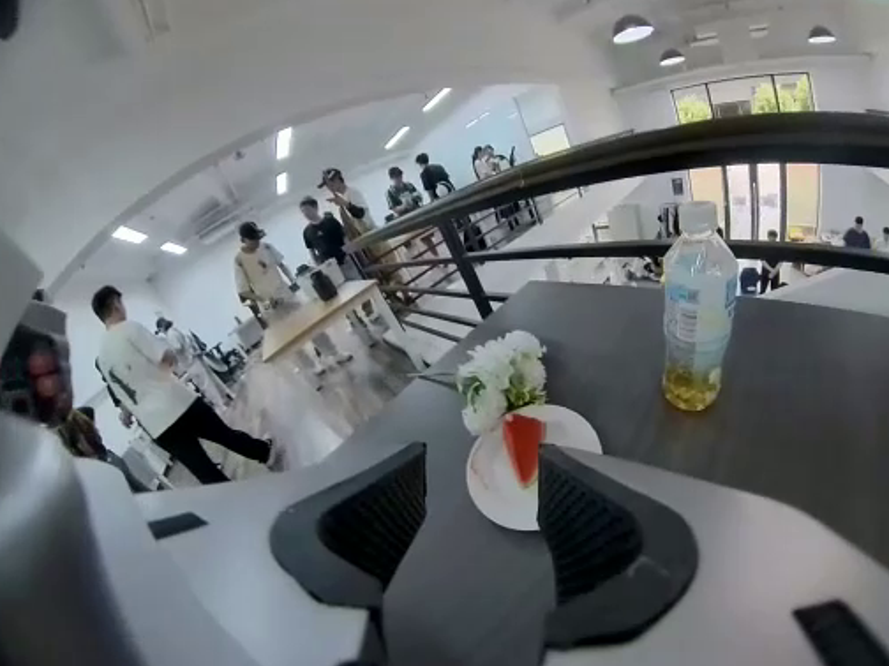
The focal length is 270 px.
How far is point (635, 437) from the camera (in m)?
0.246
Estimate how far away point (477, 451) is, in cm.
30.3
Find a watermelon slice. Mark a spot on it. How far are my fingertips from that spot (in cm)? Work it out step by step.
Where the fingertips would meet: at (465, 445), depth ≈ 10.7 cm
Watermelon slice: at (524, 446), depth ≈ 26.6 cm
Ahead = object depth - fingertip depth = 26.6 - 10.7 = 15.9 cm
Right of the fingertips ≈ 5.3 cm
Down from the fingertips ≈ 8.2 cm
Distance = sqrt(ahead^2 + right^2 + down^2) = sqrt(15.9^2 + 5.3^2 + 8.2^2) = 18.7 cm
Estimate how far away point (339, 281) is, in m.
2.074
